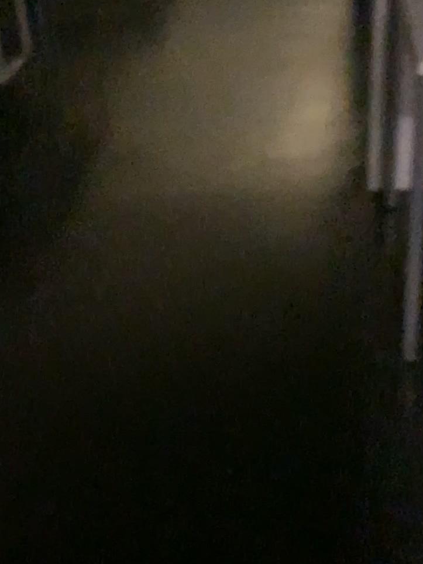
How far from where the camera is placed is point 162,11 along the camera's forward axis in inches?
188

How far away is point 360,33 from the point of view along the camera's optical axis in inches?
167

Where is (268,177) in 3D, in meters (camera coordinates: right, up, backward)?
(0.19, 0.34, -3.12)

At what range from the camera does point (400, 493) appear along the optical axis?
1.90 m

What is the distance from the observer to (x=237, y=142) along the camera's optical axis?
11.1ft

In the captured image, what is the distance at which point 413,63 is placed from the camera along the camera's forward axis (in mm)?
1976

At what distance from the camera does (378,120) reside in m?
3.27

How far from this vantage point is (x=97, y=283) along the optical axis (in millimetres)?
2610

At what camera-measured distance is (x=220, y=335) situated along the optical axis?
7.80 feet

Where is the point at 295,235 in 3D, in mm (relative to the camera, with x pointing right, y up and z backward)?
(244, 139, -2797)

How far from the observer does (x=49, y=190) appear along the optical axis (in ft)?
10.3

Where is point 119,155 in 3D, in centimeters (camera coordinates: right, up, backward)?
(-33, 45, -335)
